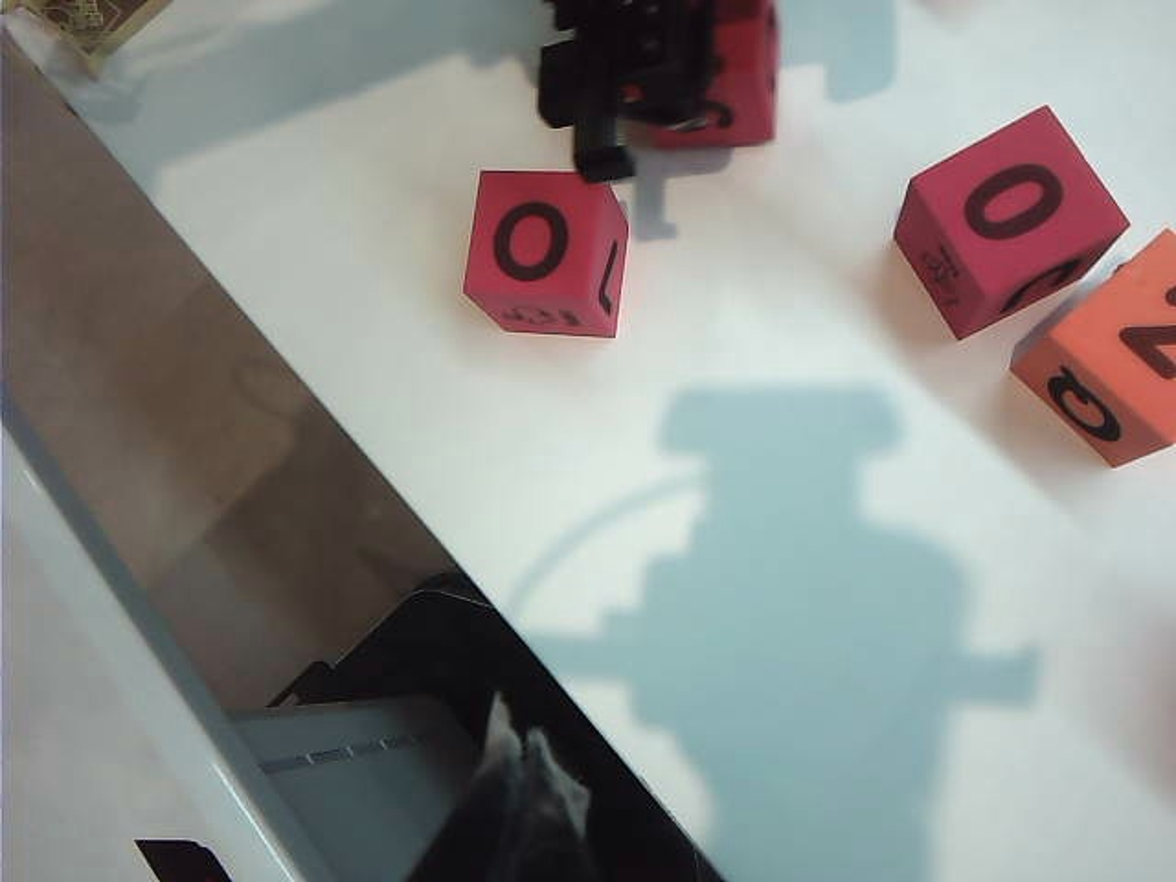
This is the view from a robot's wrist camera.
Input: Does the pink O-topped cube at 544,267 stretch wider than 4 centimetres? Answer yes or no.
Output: yes
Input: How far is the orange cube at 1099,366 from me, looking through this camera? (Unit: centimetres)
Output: Maybe 26.6 centimetres.
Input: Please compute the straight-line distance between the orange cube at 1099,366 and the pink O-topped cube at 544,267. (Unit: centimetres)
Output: Just about 19.0 centimetres.
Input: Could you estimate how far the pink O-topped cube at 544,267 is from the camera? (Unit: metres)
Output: 0.315 metres, roughly.
